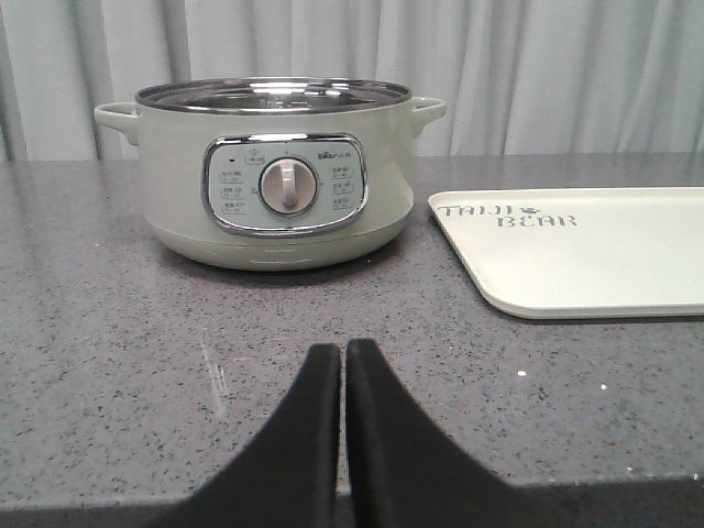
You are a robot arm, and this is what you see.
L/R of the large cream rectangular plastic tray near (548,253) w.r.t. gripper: right
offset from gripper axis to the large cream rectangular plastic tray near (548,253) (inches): right 7.3; down 4.4
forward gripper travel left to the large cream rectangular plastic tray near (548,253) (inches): 13.0
